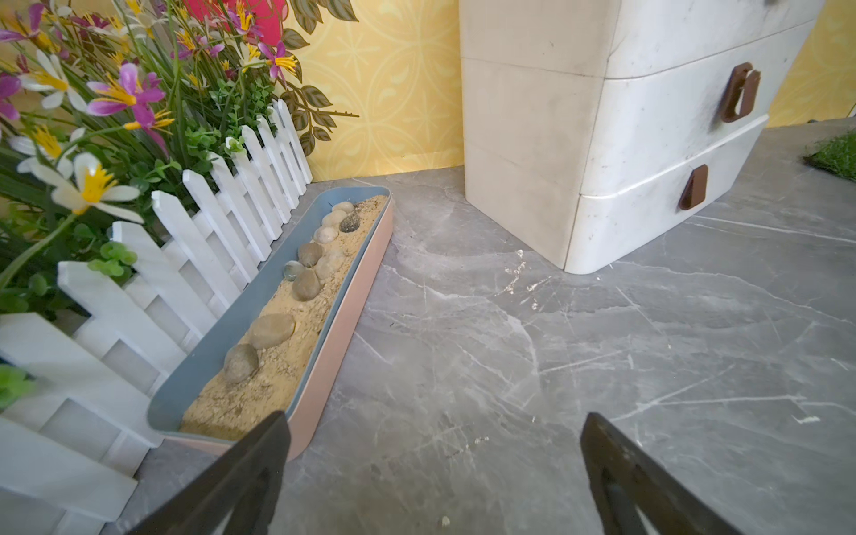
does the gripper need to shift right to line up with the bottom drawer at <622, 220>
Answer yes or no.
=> Yes.
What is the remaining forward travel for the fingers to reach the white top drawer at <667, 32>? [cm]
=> 15.1 centimeters.
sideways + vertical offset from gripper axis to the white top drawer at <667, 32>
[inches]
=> 5.5 inches right, 4.8 inches up.
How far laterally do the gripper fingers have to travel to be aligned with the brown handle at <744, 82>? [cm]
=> 24.0 centimeters right.
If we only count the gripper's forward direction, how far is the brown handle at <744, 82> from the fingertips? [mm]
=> 198 millimeters.
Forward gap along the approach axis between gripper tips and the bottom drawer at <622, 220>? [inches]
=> 7.1 inches.
